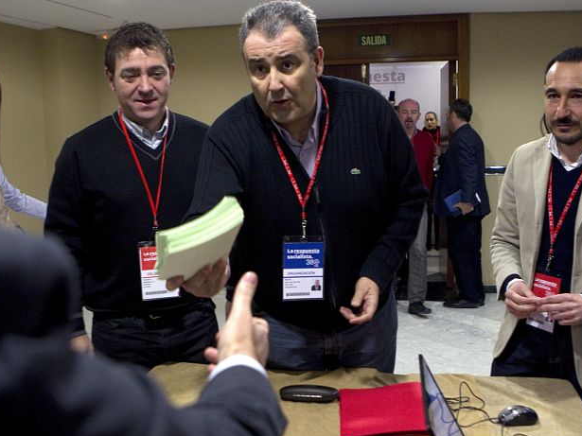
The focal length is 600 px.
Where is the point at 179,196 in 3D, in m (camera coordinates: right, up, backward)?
(-0.39, 0.08, -2.09)

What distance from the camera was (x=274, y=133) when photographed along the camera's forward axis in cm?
185

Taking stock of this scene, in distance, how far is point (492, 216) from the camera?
5989 millimetres

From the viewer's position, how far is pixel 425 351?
167 inches

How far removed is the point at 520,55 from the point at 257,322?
5705mm

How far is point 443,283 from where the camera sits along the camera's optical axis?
6.35m

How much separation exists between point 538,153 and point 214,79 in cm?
496

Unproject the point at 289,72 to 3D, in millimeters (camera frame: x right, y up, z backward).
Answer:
(-5, 424, -1752)

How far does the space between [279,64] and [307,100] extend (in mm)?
136

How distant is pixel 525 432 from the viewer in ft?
4.64

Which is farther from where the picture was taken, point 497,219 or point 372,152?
point 497,219

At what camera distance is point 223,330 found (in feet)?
2.58

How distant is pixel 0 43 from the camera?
19.5 feet

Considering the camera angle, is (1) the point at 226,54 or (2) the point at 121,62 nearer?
(2) the point at 121,62

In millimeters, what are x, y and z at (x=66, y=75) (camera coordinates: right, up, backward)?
(-2410, 1534, -6471)

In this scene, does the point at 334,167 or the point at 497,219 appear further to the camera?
the point at 497,219

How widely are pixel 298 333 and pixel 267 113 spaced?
0.67 m

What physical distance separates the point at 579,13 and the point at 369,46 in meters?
1.98

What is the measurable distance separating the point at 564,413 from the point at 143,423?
4.46 ft

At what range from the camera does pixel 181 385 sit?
1645mm

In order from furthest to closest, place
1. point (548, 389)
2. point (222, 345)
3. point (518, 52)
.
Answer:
1. point (518, 52)
2. point (548, 389)
3. point (222, 345)

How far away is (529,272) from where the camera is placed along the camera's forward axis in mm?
1978

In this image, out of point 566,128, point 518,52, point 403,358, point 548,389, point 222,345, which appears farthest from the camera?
point 518,52
